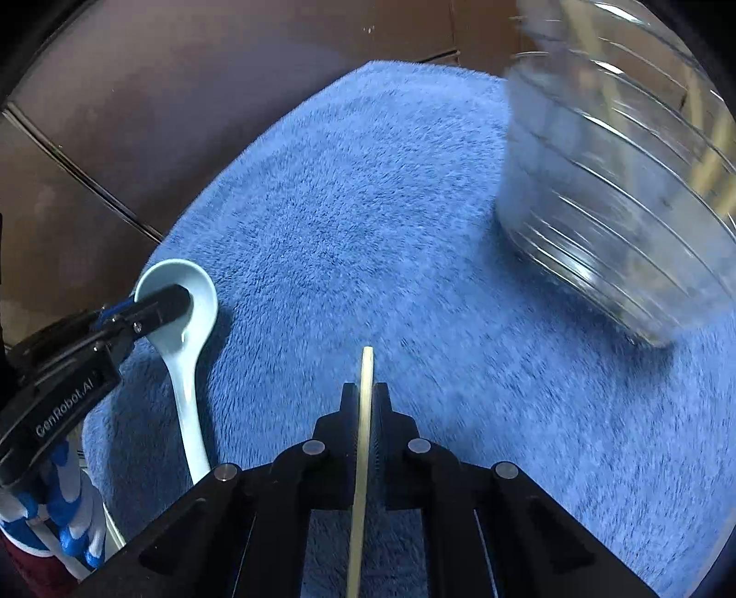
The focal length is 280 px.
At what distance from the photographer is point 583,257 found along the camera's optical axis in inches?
3.57

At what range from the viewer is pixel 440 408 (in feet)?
0.373

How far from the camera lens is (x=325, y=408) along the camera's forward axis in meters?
0.124

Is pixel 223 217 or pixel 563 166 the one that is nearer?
pixel 563 166

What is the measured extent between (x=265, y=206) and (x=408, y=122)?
0.125 metres

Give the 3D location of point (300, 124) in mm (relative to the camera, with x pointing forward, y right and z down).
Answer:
(202, -55, -173)

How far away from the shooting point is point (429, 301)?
129 millimetres

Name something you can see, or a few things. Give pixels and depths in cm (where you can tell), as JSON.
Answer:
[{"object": "spoon", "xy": [189, 331], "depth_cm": 13.9}, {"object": "thin wooden chopstick", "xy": [367, 368]}, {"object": "utensil holder", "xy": [621, 184]}]

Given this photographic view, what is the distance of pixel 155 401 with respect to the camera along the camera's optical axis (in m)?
0.150

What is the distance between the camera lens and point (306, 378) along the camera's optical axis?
0.131 metres

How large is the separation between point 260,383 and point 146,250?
0.241 meters

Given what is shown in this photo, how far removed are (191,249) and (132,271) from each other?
5.78 inches

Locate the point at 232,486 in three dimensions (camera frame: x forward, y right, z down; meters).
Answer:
(0.060, -0.035, 0.044)

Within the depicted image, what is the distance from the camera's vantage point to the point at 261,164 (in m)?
0.191

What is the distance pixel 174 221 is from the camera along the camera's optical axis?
245 millimetres

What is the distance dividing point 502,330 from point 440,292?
0.034 metres

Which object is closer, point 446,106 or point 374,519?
point 374,519

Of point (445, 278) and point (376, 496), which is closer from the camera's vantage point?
point (376, 496)
